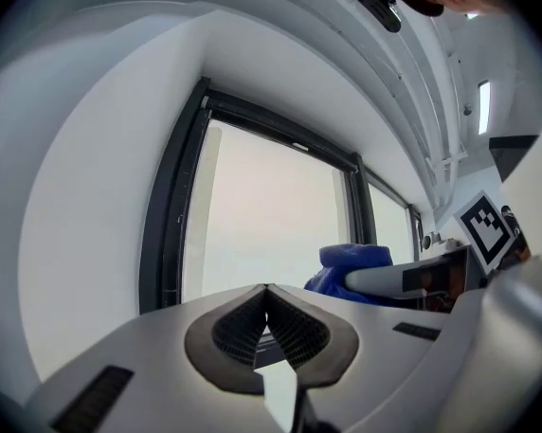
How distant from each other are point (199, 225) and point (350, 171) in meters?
0.81

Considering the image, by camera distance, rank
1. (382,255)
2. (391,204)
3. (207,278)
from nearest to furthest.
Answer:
(382,255), (207,278), (391,204)

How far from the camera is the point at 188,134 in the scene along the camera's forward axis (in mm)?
329

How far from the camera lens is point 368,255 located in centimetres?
13.0

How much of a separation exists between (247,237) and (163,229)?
10.25 inches

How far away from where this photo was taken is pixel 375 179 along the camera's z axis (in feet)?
3.10

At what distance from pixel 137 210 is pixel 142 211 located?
25 mm

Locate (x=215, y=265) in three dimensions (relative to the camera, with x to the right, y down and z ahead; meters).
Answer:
(-0.166, 0.149, 0.400)

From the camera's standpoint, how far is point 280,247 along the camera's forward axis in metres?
0.52

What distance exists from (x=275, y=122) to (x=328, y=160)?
0.33m

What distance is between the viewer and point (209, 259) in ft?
1.30

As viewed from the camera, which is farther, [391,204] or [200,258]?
[391,204]

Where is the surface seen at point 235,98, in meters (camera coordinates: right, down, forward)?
(-0.139, -0.477, 0.464)

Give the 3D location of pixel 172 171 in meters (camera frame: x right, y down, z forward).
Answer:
(-0.230, -0.107, 0.285)

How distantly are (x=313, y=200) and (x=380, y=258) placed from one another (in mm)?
545

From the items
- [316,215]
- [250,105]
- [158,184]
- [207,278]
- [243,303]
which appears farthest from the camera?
[316,215]

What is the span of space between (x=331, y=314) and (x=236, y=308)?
0.05 meters

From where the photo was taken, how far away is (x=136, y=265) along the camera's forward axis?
0.20 meters

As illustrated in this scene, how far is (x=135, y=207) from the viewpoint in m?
0.19

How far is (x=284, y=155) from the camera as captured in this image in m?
0.62

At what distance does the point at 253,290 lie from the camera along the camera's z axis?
0.311 ft

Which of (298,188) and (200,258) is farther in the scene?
(298,188)

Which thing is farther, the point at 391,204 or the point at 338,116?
the point at 391,204
